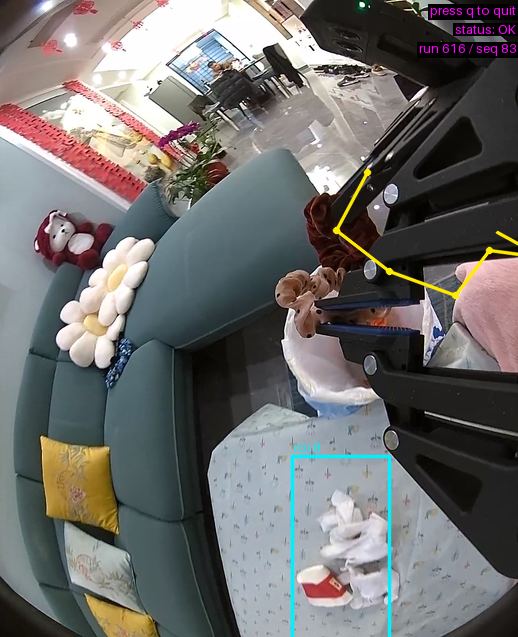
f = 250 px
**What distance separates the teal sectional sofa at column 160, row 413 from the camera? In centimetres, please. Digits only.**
77.1

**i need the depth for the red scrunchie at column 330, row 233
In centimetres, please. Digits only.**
17.8

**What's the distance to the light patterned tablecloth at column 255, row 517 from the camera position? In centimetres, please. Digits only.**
34.0

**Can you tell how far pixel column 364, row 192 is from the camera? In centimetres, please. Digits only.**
13.0

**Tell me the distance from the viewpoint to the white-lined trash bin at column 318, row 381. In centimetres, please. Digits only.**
37.5

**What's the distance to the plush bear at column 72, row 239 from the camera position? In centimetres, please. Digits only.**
131.2

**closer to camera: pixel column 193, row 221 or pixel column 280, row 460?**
pixel column 280, row 460

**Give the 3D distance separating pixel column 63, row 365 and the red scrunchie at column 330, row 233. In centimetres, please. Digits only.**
146.4

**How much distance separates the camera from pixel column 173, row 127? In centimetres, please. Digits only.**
341.6

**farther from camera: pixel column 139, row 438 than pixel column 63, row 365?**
No

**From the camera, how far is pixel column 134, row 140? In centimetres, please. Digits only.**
170.9

